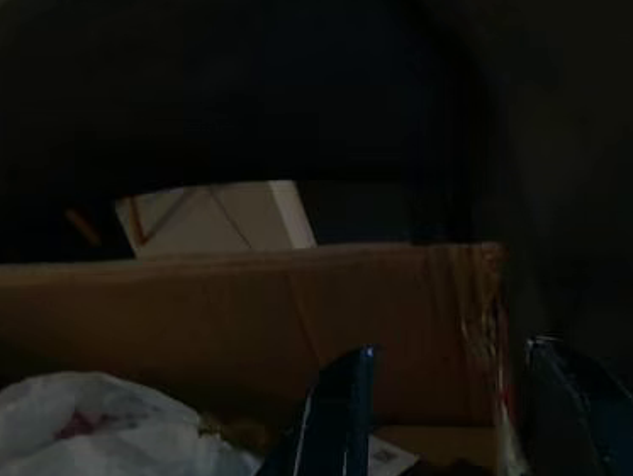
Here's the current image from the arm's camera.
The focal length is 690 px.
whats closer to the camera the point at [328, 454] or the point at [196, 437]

point at [328, 454]

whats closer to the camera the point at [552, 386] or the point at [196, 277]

point at [552, 386]

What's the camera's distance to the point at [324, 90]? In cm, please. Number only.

50.7

